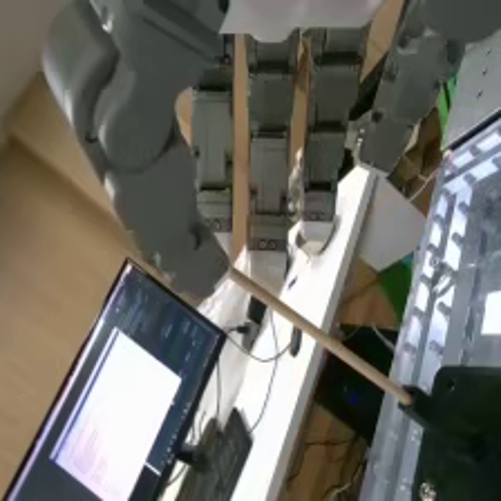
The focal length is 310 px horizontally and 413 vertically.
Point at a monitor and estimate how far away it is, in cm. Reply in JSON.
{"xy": [119, 423], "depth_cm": 77.5}
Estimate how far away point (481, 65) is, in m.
0.328
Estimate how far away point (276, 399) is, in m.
0.587
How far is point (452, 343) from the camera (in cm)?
22.1
